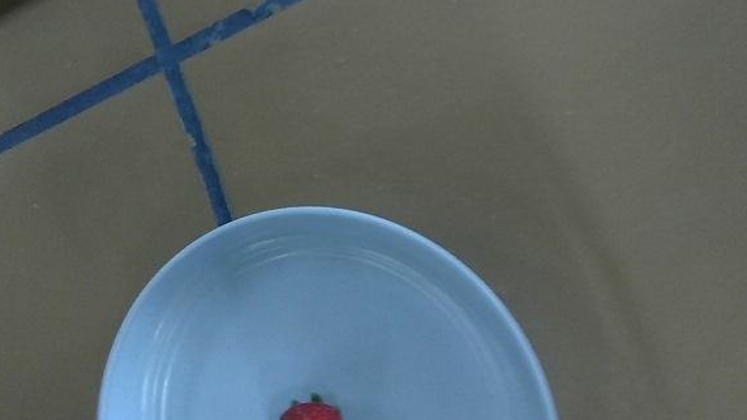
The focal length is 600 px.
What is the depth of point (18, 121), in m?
0.294
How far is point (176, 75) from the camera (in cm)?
27.7
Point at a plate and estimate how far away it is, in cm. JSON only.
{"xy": [291, 304], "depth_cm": 24.9}
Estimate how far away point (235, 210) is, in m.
0.266
